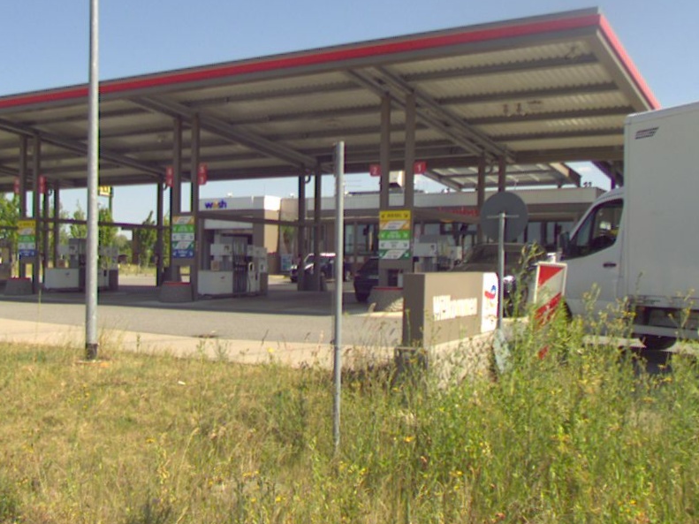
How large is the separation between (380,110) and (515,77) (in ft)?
14.5

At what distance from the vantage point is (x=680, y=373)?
17.8ft

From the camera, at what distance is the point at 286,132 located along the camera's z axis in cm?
2993

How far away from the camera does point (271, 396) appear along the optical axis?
6899mm

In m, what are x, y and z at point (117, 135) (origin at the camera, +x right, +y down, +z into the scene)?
(-8.28, -4.44, 30.75)

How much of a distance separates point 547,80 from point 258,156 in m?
13.3

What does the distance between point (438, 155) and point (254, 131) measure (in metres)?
6.66

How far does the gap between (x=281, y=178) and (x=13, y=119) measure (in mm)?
11514

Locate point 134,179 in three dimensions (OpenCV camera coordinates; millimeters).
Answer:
(-9876, -3698, 39642)

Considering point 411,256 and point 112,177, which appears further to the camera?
point 112,177

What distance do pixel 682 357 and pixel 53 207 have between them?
37914 millimetres

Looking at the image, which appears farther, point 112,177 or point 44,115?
point 112,177

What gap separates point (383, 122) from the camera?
79.1 ft

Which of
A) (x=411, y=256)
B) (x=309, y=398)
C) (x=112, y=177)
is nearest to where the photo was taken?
(x=309, y=398)

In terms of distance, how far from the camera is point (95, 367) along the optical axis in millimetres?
8594

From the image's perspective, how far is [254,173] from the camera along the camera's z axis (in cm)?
3682

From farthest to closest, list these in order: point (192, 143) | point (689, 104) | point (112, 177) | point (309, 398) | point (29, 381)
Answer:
point (112, 177)
point (192, 143)
point (689, 104)
point (29, 381)
point (309, 398)

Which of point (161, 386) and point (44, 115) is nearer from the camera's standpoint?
point (161, 386)

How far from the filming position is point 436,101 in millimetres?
25612

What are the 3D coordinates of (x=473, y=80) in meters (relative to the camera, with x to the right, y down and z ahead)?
(3.06, -4.51, 23.58)

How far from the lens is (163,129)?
97.4 ft

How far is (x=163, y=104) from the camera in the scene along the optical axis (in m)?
25.6

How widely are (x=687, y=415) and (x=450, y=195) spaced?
41956mm
